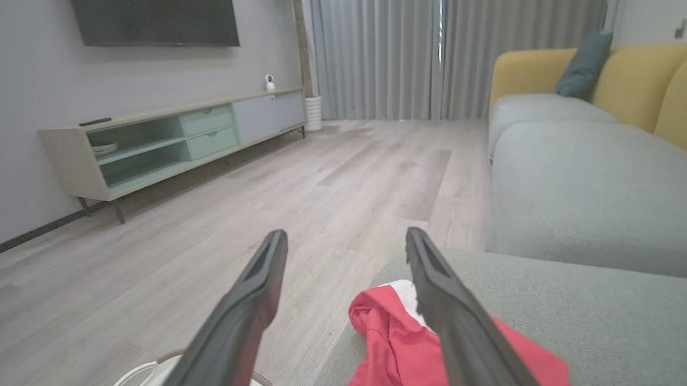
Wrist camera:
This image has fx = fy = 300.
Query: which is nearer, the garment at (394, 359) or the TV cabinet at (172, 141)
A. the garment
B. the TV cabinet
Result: A. the garment
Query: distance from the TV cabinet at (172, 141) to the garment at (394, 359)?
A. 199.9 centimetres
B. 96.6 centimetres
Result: A. 199.9 centimetres
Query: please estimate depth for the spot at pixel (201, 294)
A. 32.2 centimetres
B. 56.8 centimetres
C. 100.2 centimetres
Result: C. 100.2 centimetres
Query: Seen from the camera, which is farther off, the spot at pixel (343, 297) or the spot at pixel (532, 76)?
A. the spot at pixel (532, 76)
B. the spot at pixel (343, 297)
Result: A. the spot at pixel (532, 76)
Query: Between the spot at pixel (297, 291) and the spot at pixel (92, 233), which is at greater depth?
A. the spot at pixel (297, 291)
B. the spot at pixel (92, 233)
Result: B. the spot at pixel (92, 233)
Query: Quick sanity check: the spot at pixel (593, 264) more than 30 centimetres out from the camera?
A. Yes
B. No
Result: A. Yes
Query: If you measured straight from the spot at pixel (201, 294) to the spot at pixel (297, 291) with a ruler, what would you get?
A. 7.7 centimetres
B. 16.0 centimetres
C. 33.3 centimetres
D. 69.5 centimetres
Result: C. 33.3 centimetres
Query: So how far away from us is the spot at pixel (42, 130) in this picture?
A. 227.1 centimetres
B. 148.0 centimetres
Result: B. 148.0 centimetres
